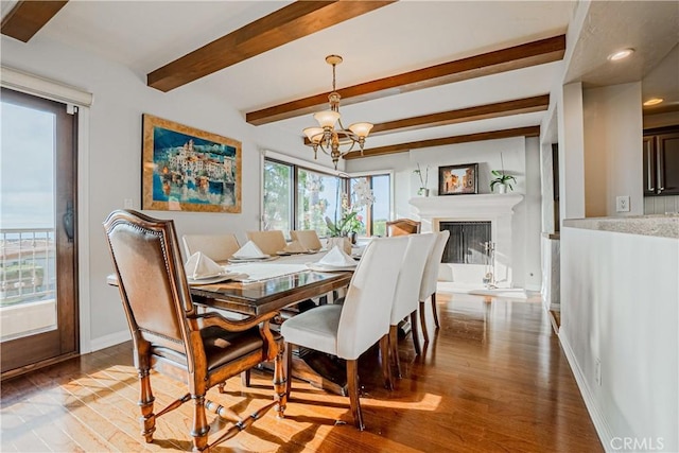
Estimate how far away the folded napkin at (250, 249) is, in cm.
265.4
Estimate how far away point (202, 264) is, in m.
1.704
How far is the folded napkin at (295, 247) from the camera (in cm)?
355.3
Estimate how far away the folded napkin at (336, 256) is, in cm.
210.2
